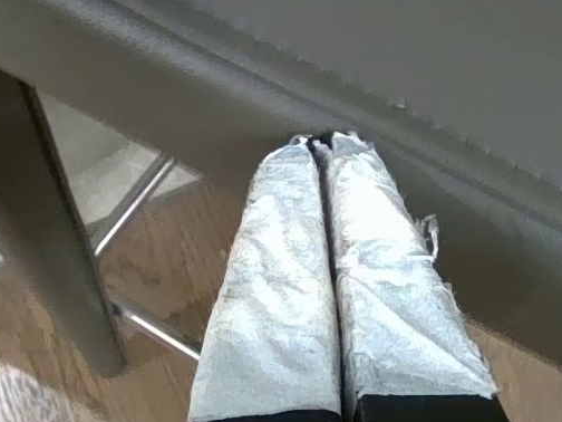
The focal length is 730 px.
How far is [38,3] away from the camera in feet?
0.507

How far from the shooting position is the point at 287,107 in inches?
5.67

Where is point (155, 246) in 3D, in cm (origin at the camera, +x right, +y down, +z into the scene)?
(-13.2, 3.6, 75.8)

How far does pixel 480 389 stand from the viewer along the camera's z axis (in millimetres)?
88

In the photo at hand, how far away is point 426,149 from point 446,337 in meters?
0.052

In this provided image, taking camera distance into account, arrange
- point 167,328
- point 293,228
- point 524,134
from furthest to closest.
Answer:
point 167,328
point 524,134
point 293,228

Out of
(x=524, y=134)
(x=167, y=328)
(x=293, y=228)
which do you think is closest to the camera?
(x=293, y=228)

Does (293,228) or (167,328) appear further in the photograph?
(167,328)

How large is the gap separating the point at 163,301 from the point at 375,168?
0.625 m

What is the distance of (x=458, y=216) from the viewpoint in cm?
14.2

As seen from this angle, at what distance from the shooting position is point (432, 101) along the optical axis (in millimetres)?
145

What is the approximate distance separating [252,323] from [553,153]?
0.075 m

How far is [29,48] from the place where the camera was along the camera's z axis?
17.1 cm

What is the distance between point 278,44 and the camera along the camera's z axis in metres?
0.152

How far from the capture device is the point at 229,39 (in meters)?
0.149

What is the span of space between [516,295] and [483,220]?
0.068ft

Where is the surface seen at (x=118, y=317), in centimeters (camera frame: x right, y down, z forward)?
(-16.2, 10.6, 72.0)

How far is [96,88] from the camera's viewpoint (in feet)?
0.557

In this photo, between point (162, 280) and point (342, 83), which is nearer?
point (342, 83)

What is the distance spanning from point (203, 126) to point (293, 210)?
46 millimetres

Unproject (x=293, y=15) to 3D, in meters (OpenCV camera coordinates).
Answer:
(0.002, -0.040, 0.150)

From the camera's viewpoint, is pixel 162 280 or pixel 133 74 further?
pixel 162 280

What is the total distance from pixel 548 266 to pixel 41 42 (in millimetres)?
120
